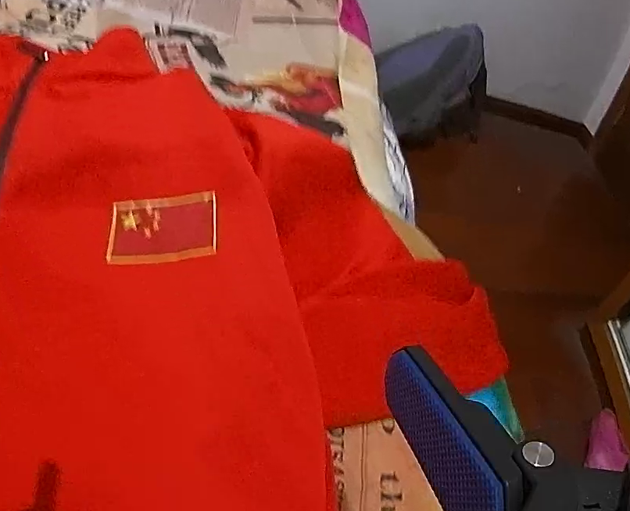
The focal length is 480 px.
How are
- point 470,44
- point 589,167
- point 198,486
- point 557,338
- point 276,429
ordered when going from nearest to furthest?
point 198,486, point 276,429, point 557,338, point 470,44, point 589,167

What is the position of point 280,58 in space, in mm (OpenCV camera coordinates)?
(-35, -253, 591)

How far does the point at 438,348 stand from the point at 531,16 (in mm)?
1751

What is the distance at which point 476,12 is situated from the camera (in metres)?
1.517

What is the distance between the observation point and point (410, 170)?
1.420m

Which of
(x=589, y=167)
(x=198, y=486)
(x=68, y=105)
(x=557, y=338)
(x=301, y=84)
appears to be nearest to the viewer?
(x=198, y=486)

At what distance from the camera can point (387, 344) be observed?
25.6cm

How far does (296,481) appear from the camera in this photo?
175 millimetres

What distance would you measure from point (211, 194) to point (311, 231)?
6.4cm

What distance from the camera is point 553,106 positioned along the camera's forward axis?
6.186 ft

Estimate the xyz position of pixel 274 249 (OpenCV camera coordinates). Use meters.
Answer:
(-0.020, -0.003, 0.237)

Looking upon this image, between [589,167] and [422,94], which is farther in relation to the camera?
[589,167]

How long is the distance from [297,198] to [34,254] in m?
0.152

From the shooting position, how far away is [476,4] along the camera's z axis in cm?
149.1

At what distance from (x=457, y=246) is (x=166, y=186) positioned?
1117mm

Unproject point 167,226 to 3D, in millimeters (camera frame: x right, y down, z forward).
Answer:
(-77, -15, 244)

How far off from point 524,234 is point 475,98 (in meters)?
0.462

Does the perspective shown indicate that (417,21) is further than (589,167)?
No

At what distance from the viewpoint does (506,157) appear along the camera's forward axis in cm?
166.6

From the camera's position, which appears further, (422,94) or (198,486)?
(422,94)

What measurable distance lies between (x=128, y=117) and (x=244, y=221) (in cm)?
10.5

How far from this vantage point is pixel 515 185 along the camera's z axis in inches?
61.58

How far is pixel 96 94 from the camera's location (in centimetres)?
28.5
